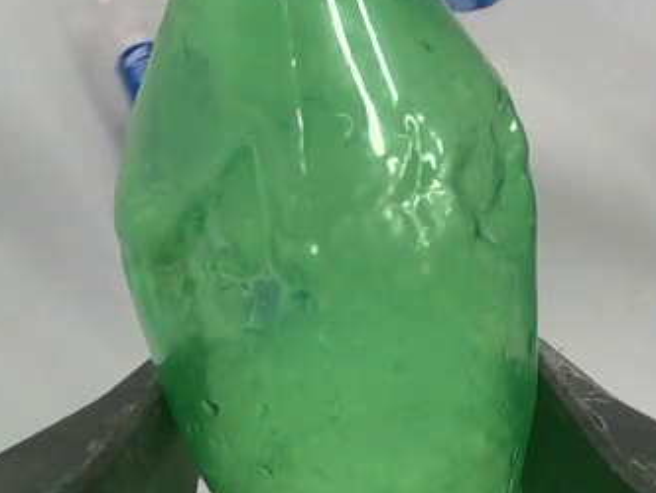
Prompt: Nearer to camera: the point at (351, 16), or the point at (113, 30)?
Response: The point at (351, 16).

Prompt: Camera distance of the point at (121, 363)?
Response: About 42.5cm.

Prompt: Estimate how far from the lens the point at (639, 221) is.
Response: It's roughly 44.4cm from the lens.

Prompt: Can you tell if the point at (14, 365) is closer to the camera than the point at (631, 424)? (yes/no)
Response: No

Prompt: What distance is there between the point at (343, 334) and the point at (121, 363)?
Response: Looks like 35.0cm.

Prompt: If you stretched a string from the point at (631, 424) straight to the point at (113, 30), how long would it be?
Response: My estimate is 46.3cm.

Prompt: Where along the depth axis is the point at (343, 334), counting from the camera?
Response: Approximately 9.9cm.

